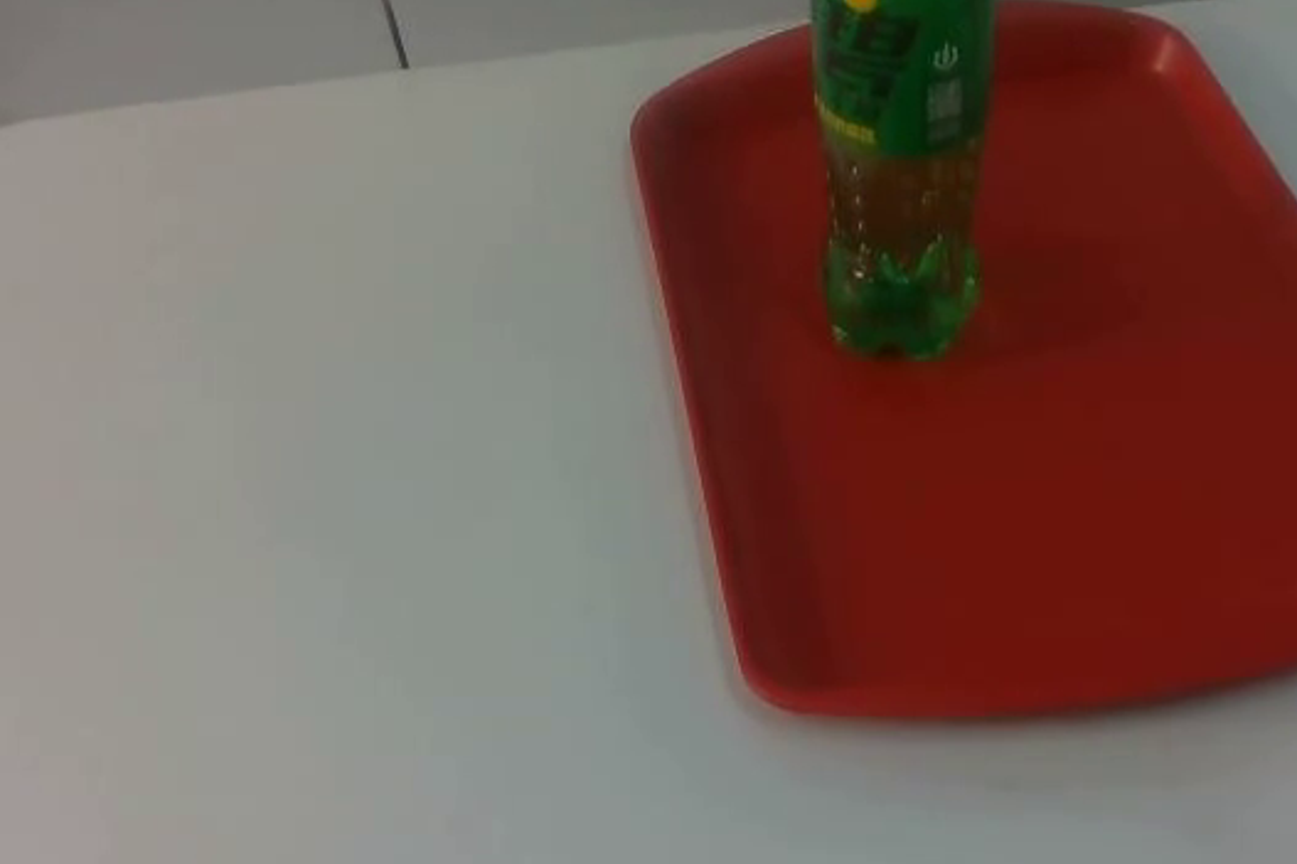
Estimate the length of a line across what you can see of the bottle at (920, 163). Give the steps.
Physical size ~ 5.1 cm
Edges: (828, 163), (978, 163)
Size in pixels = 978 - 828 = 150 px
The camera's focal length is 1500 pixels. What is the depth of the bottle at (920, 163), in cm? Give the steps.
Depth = focal length * physical size / size in pixels = 1500 * 5.1 / 150 = 51.0 cm
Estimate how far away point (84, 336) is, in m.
0.608
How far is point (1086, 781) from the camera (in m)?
0.456
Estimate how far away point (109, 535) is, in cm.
53.6
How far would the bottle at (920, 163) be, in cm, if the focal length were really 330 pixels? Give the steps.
Depth = focal length * physical size / size in pixels = 330 * 5.1 / 150 = 11.2 cm
